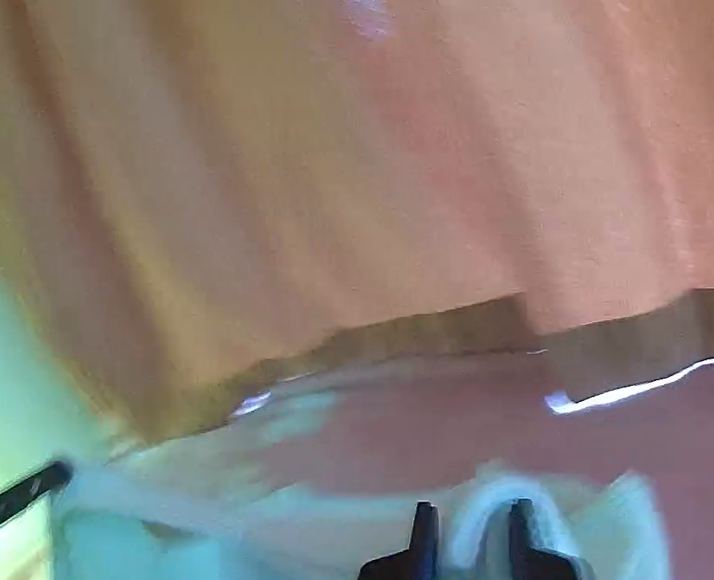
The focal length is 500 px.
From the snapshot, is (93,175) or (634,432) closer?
(634,432)

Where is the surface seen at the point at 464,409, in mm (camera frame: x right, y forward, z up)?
(97, 430, -108)

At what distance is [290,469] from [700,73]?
0.498m

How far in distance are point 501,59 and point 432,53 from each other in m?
0.057

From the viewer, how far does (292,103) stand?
39.0cm

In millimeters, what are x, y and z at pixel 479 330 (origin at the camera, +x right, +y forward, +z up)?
(118, 469, -39)

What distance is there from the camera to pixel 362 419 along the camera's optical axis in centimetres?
49.4

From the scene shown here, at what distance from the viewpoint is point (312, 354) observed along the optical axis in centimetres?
56.2

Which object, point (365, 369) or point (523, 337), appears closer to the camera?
point (523, 337)

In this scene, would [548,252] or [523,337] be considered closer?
[548,252]

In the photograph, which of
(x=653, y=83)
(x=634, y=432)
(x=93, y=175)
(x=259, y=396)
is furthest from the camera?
(x=259, y=396)

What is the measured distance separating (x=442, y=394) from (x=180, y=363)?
0.342 metres

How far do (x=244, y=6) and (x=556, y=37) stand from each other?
23.9cm

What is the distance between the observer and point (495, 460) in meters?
0.362

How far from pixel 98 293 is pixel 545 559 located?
626 millimetres

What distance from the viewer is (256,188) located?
1.485 ft

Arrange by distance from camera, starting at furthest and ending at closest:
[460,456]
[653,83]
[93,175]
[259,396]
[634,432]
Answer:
[259,396] → [93,175] → [460,456] → [634,432] → [653,83]

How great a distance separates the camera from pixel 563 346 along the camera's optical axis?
0.354m

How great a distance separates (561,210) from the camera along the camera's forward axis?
0.305m

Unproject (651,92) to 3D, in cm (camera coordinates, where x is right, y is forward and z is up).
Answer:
(17.6, 26.0, 13.8)

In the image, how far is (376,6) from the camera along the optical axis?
31.2 cm

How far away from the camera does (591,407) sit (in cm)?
35.7

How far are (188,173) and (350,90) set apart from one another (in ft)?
0.618
